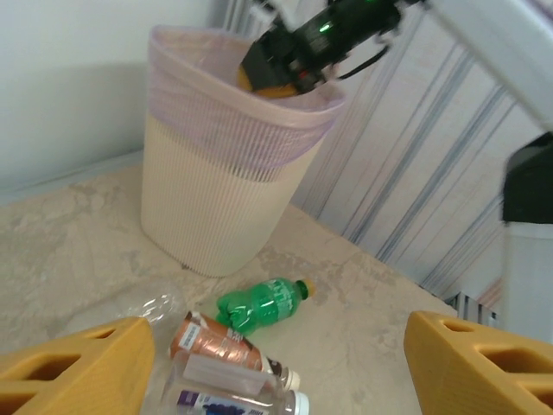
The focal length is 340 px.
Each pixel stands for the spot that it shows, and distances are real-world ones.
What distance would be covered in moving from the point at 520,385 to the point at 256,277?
1.724 feet

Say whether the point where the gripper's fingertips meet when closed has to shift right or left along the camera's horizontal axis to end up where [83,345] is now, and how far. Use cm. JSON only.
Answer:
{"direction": "left", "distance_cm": 4.3}

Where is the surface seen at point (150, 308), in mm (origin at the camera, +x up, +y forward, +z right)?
(-121, 396, -144)

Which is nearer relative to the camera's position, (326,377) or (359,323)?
(326,377)

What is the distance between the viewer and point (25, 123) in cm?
57.3

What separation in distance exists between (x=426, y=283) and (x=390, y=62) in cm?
48.3

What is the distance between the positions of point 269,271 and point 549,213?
0.398 meters

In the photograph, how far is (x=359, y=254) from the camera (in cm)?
71.8

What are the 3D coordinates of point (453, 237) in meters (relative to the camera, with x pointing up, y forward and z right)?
(-0.067, 0.699, 0.376)

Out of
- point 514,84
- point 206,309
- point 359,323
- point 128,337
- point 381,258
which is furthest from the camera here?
point 381,258

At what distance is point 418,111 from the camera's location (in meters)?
0.653

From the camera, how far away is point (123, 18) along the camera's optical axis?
0.615m

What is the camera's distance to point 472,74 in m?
0.589

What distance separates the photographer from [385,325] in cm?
57.9

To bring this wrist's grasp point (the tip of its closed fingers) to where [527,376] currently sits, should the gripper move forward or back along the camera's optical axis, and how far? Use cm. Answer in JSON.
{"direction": "back", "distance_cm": 3.5}

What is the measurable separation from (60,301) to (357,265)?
0.513 m

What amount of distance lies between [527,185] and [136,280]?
0.490 meters

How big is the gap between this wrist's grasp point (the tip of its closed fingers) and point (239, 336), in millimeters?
341

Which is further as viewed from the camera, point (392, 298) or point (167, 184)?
point (392, 298)

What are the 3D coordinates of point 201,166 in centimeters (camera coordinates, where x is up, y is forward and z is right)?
(5.0, 43.0, -9.1)

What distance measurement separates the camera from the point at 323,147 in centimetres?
77.7

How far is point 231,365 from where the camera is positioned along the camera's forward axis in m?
0.375

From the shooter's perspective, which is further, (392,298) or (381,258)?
(381,258)

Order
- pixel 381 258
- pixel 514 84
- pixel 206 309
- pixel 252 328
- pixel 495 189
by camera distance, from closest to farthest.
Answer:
pixel 514 84 → pixel 252 328 → pixel 206 309 → pixel 495 189 → pixel 381 258

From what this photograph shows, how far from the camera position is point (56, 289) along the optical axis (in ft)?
1.424

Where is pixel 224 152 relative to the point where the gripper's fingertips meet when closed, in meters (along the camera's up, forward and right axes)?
(0.098, 0.317, -0.060)

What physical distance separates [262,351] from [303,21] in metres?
0.637
